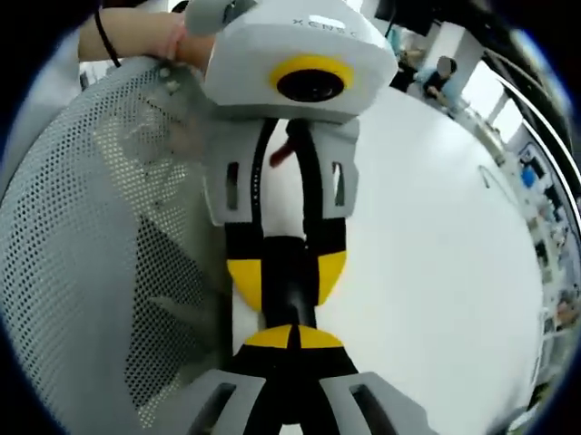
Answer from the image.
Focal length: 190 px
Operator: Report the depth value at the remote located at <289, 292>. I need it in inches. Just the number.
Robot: 5
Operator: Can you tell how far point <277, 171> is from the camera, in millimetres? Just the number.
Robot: 204
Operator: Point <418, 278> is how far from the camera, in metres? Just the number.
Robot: 0.17
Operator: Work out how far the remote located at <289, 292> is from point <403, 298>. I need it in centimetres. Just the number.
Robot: 12
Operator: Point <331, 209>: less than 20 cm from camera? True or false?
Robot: true
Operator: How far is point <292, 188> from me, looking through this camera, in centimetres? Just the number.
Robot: 20
